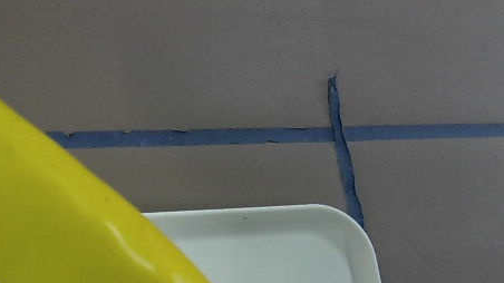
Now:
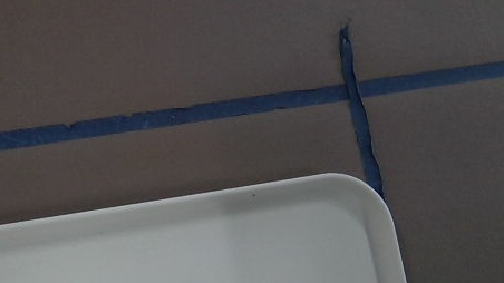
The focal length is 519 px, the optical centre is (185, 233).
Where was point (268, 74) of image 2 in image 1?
[262, 109]
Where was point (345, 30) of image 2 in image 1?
[333, 80]
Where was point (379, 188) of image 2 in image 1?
[362, 224]
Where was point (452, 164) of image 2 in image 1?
[427, 209]
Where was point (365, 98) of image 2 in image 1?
[349, 142]
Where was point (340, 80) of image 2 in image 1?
[327, 123]
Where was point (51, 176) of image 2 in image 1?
hidden
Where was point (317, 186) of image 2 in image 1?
[304, 216]
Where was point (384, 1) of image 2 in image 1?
[367, 59]
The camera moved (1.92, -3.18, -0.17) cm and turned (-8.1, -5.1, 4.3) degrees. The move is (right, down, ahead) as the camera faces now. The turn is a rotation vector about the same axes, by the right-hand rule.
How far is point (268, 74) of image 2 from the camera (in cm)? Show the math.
Same point in image 1: (262, 109)
Lens distortion: small
Without the rotation = (262, 109) rotated by (8.1, 5.1, -4.3) degrees = (302, 18)
Shift in y = 18 − 74 = -56 px
Pixels from centre = 18 − 233 = -215 px
Depth = (focal length × move down − pixels from centre × move ahead) / shift = (519 × (-3.18) − (-215) × (-0.17)) / (-56) = (-1650.42 − 36.55) / (-56) = -1686.97 / (-56) = 30.1 cm
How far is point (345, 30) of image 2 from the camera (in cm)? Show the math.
Same point in image 1: (333, 80)
Lens distortion: small
Without the rotation = (333, 80) rotated by (8.1, 5.1, -4.3) degrees = (379, -24)
Shift in y = -24 − 30 = -54 px
Pixels from centre = -24 − 233 = -257 px
Depth = (focal length × move down − pixels from centre × move ahead) / shift = (519 × (-3.18) − (-257) × (-0.17)) / (-54) = (-1650.42 − 43.69) / (-54) = -1694.11 / (-54) = 31.4 cm
